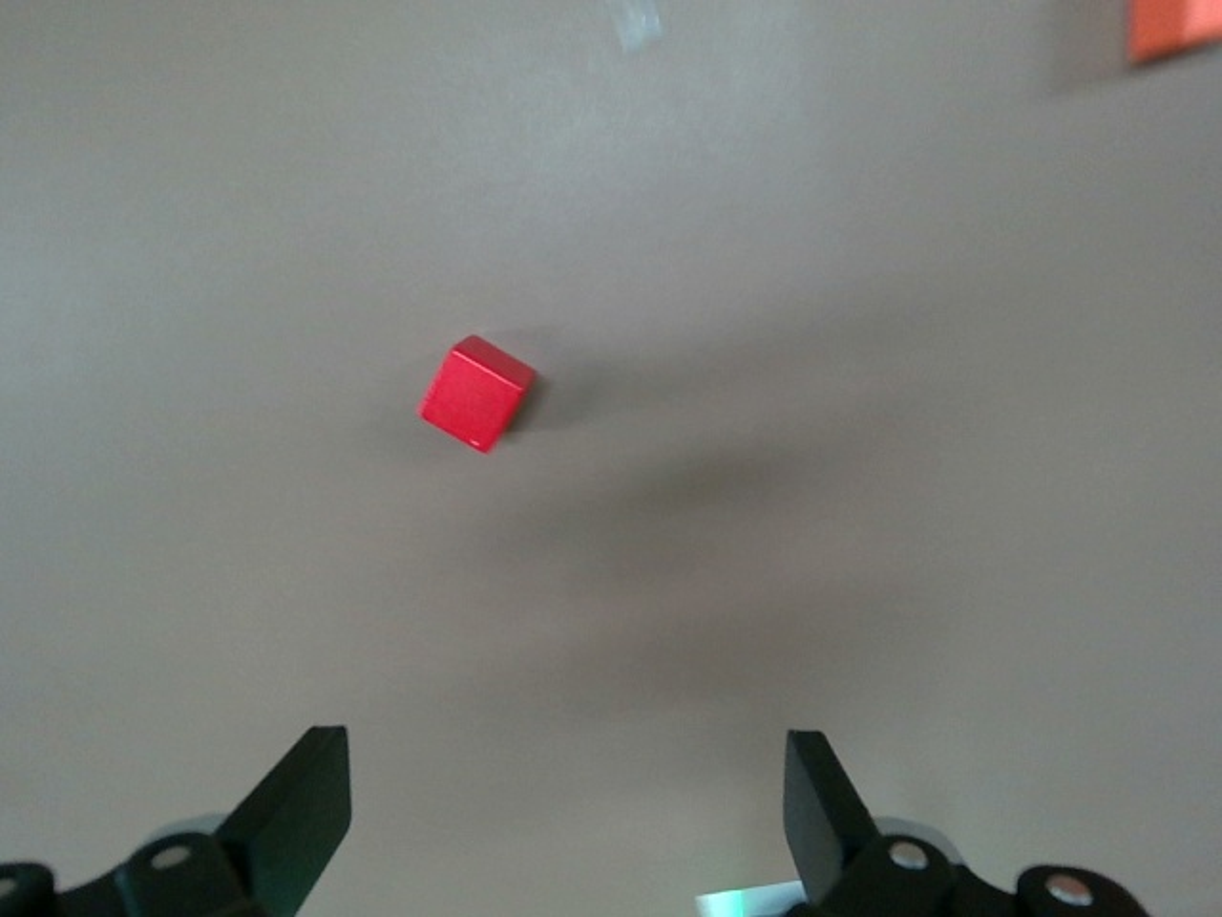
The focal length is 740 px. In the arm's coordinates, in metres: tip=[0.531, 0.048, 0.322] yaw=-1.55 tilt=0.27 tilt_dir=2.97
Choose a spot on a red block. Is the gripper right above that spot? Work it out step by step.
Red block: at (478, 390)
Where the gripper would land: (625, 386)
Gap right in the image: about -0.082 m
Gap up in the image: about 0.012 m
Image right, in the arm's axes = (cos(yaw), sin(yaw)) = (cos(-1.55), sin(-1.55)) = (0.021, -1.000)
Image up, in the arm's axes = (-sin(yaw), cos(yaw)) = (1.000, 0.021)
Move = gap right * image right + gap up * image up = -0.082 * (0.021, -1.000) + 0.012 * (1.000, 0.021) = (0.010, 0.082) m
New position = tip + move = (0.531, 0.048) + (0.010, 0.082) = (0.541, 0.130) m
Distance to move = sqrt(0.010^2 + 0.082^2) = 0.083 m
Lined up (within 0.02 m)? 0.083 >= 0.02, so no
